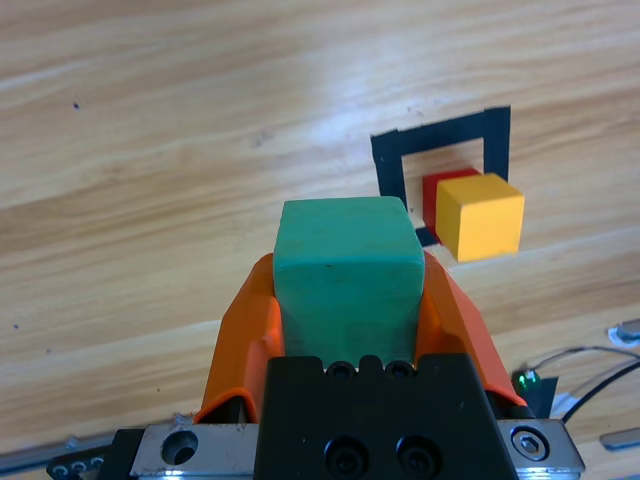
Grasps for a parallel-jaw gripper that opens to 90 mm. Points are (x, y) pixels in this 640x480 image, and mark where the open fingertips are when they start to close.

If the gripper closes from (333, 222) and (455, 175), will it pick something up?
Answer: No

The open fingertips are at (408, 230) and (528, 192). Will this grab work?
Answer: Yes

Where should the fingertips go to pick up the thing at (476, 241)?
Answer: [[463, 264], [483, 145]]

